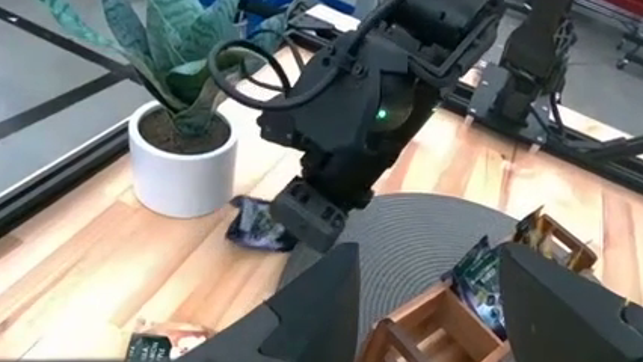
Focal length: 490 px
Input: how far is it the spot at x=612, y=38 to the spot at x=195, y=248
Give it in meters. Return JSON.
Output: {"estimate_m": 4.401}
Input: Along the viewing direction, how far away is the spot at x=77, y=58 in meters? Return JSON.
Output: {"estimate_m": 2.233}
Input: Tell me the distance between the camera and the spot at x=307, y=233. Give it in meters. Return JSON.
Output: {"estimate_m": 0.367}
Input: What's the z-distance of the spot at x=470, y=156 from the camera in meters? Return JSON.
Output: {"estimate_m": 0.662}
